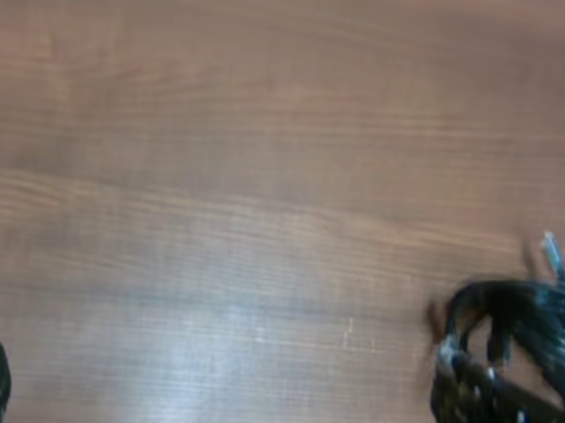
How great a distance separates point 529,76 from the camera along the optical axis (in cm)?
51.0

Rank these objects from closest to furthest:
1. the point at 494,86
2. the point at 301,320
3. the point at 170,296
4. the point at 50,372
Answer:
the point at 50,372 < the point at 170,296 < the point at 301,320 < the point at 494,86

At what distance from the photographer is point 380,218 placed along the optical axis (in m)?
0.353

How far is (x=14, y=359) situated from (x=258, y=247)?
0.544ft

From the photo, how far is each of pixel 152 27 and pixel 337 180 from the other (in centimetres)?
20.5

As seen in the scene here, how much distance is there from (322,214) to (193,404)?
16.4 cm

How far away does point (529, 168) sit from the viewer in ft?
1.441

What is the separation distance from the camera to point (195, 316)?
269mm

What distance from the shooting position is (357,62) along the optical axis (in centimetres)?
42.8

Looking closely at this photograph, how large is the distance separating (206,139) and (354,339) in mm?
181

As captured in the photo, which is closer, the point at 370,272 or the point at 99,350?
the point at 99,350

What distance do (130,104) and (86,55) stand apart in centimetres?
5.8

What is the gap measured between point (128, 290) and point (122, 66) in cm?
18.5

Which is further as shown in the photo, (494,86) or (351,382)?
(494,86)

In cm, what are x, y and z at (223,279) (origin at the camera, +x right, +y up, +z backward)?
(-4.0, -4.5, -28.6)

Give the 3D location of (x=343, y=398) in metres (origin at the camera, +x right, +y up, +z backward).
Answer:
(0.038, -0.119, -0.280)

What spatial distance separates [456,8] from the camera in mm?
528

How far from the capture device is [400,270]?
1.106 ft

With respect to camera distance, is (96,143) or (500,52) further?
(500,52)

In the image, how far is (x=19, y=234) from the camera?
252 millimetres

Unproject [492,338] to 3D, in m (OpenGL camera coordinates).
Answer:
(0.153, -0.094, -0.338)

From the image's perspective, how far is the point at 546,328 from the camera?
32.5 centimetres

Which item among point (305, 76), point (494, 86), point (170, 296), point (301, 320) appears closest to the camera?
point (170, 296)
